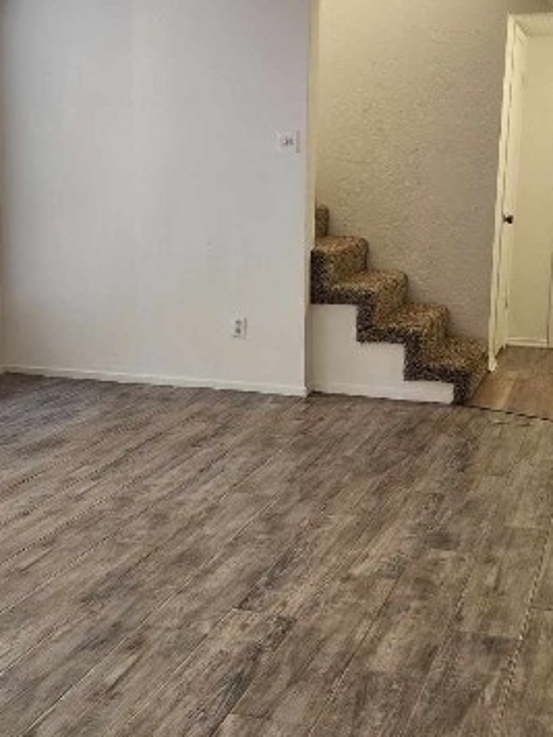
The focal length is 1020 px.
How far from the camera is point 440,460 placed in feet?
14.7

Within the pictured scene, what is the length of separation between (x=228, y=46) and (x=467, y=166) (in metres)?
1.54

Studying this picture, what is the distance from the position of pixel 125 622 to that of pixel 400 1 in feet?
14.1

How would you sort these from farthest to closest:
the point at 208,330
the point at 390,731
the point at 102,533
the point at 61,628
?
1. the point at 208,330
2. the point at 102,533
3. the point at 61,628
4. the point at 390,731

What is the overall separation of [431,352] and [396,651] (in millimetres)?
3076

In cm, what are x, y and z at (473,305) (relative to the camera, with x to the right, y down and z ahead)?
(120, -39, 617)

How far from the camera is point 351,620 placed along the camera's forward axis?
2917mm

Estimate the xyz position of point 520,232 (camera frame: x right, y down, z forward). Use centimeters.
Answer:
(178, -99, 734)

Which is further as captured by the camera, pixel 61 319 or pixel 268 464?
pixel 61 319

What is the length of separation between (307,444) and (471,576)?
5.24 feet

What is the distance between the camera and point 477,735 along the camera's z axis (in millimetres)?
2330

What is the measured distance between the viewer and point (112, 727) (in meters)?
2.37

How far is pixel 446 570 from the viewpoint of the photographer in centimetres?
327

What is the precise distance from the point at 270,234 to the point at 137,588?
280cm

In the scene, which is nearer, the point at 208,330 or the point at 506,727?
the point at 506,727

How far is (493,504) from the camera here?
390 cm

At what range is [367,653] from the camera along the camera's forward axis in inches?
107

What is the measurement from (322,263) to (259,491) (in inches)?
72.4

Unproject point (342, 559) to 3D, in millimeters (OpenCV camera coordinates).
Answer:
(220, 628, 3355)

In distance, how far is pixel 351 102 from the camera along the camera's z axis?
6.07 metres

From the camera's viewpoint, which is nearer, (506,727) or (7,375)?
(506,727)

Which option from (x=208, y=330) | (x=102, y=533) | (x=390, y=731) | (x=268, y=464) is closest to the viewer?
(x=390, y=731)

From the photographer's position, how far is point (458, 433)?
16.1ft
